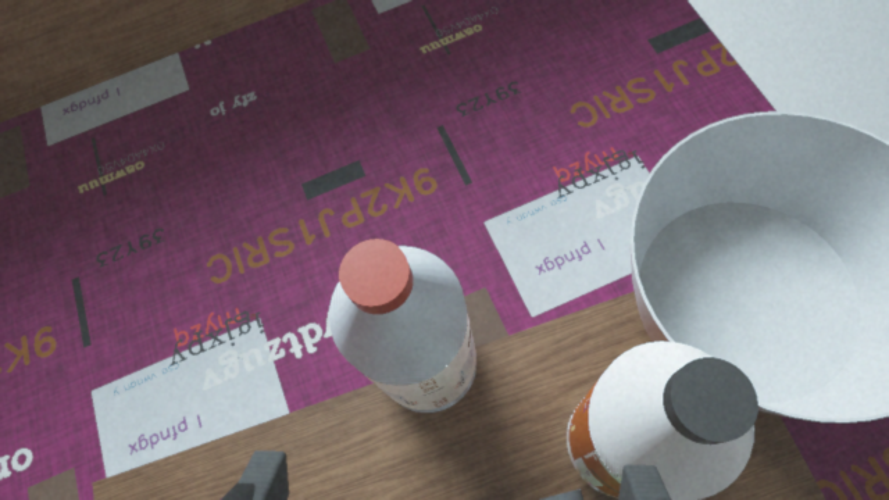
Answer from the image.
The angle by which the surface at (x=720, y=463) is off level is 61 deg.
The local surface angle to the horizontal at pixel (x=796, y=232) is 0 deg.
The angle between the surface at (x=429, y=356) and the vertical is 30 deg.
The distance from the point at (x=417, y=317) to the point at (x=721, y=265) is 25.9 centimetres.
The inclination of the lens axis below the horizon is 67 deg.
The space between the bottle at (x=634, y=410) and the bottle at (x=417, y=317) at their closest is 6.9 centimetres.
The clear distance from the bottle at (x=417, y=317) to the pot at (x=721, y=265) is 9.8 centimetres.
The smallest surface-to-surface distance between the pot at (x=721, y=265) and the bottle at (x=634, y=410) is 0.7 centimetres.
